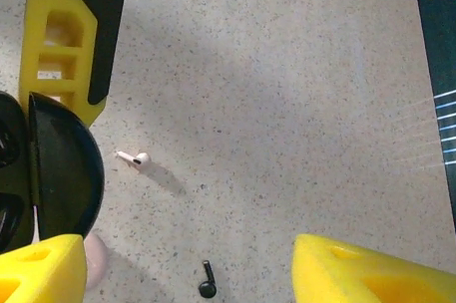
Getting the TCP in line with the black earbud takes two centimetres right and twenty-four centimetres down.
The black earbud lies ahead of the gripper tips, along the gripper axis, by eighteen centimetres.
